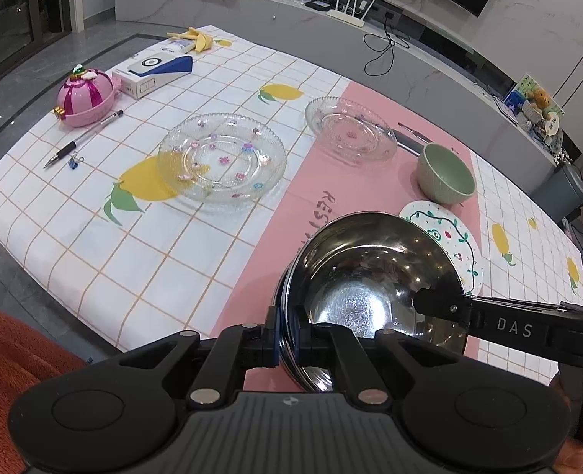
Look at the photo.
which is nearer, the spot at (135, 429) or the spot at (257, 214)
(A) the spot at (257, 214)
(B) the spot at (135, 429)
B
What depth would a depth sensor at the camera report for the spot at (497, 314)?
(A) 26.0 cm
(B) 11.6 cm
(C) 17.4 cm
B
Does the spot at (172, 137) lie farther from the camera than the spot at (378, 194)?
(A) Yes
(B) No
B
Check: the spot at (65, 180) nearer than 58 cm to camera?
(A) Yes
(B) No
A
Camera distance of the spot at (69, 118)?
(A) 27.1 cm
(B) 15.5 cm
A
